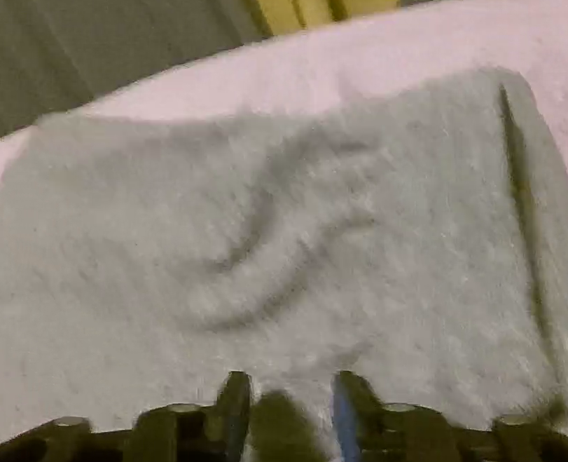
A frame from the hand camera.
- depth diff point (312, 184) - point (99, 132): -8.4 cm.
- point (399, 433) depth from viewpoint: 9.0 cm.
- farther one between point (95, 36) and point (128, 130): Point (95, 36).
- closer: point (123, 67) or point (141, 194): Point (141, 194).
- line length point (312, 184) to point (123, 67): 126.4 cm.
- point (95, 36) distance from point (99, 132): 112.7 cm.
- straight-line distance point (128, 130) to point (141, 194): 5.6 cm.
